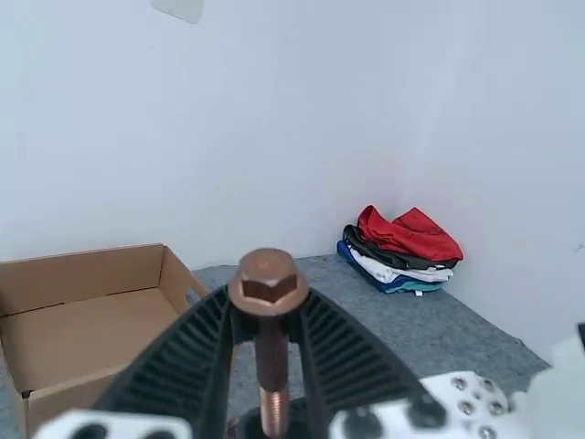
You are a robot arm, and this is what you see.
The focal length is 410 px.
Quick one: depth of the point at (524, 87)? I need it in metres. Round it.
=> 0.63 m
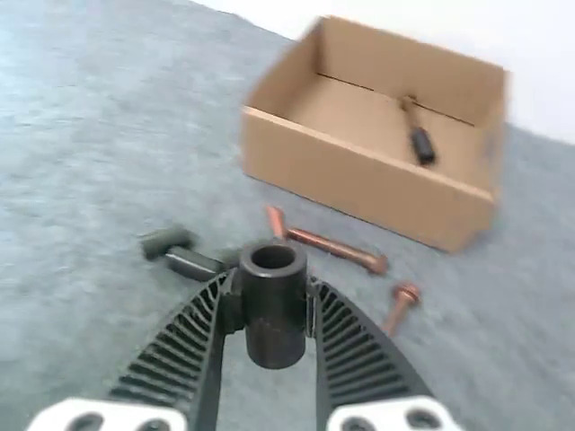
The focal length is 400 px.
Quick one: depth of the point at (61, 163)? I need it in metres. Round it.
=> 0.33 m
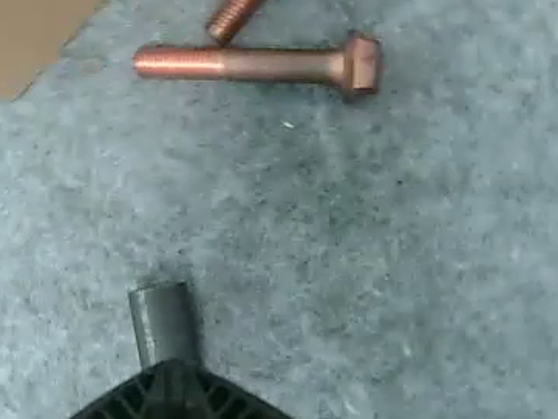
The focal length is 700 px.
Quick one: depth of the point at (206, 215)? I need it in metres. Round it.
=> 0.21 m
